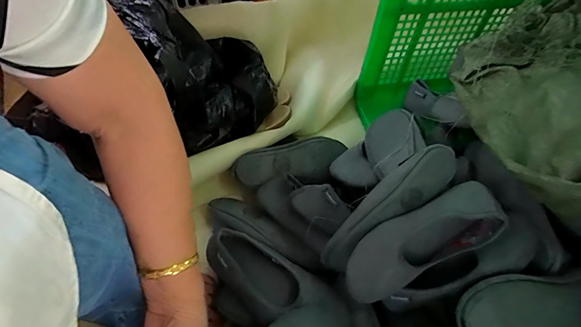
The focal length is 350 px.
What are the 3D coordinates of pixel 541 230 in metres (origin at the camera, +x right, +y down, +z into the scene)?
(0.360, 0.096, 0.507)

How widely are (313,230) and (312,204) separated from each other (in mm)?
41

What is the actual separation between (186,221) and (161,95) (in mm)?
124

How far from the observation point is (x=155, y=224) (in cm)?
33.9

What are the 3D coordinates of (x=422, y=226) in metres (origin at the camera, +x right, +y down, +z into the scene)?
(0.173, 0.082, 0.462)

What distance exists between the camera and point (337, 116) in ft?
2.74

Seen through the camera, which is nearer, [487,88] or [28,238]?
[28,238]

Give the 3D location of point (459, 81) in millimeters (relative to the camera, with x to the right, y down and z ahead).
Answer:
(315, -153, 658)

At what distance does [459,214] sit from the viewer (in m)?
0.46

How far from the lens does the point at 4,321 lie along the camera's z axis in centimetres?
18.7

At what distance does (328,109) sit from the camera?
85.3cm

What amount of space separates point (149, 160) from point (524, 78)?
2.088 ft

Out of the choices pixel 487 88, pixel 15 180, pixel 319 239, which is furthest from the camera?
pixel 487 88

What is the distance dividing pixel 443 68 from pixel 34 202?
2.634ft

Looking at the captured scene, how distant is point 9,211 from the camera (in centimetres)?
18.3

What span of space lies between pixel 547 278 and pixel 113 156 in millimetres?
529

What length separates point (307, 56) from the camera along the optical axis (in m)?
0.87

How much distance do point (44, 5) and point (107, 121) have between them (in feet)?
0.34

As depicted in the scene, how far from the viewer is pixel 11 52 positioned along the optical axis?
22.0 cm

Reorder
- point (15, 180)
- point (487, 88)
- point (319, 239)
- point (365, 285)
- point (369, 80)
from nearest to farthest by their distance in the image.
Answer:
point (15, 180), point (365, 285), point (319, 239), point (487, 88), point (369, 80)

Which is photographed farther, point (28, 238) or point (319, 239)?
point (319, 239)

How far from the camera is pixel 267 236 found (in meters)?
0.59
